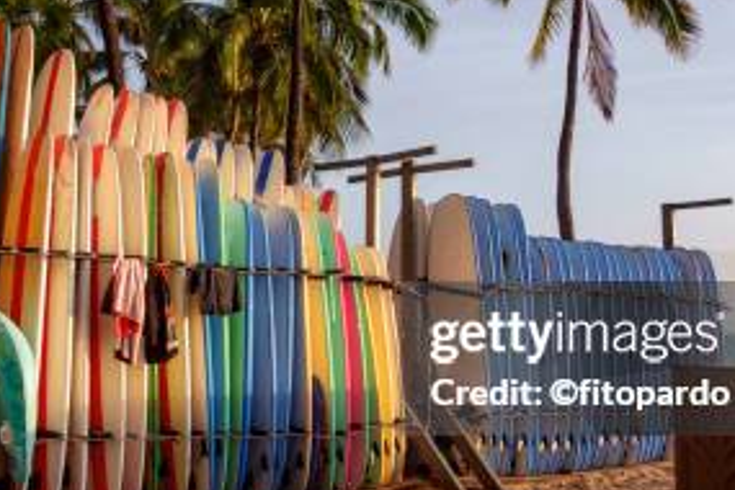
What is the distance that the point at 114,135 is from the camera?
774 centimetres

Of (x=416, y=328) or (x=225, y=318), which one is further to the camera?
(x=416, y=328)

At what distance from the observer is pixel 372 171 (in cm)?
1049

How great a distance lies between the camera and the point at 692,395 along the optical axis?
6.92 metres

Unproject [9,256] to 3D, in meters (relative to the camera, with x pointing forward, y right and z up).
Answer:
(6.47, -2.01, -0.07)

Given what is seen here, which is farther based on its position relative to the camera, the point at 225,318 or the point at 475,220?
the point at 475,220

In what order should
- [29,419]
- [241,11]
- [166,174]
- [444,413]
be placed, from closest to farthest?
[29,419] < [166,174] < [444,413] < [241,11]

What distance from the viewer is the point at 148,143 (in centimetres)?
794

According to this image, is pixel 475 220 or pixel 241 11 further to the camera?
pixel 241 11

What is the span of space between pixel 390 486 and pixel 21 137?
3.90 m

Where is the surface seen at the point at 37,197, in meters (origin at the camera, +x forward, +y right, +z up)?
(6.57, -1.88, 0.27)

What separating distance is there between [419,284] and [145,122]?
332 cm

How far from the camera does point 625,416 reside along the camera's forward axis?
11.9 metres

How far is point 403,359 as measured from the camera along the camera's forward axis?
10248mm

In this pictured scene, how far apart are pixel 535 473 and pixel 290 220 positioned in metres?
3.92

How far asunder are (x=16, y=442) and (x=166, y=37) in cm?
2280

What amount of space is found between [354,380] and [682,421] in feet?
7.91

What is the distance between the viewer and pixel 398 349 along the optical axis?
916 centimetres

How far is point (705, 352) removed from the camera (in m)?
13.3

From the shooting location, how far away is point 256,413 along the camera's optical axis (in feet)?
25.2

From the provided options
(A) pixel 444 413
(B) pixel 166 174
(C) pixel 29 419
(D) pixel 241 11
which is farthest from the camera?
(D) pixel 241 11

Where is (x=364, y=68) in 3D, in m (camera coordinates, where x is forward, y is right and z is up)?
(29.51, -0.07, 4.44)

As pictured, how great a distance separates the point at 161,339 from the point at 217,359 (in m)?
0.60
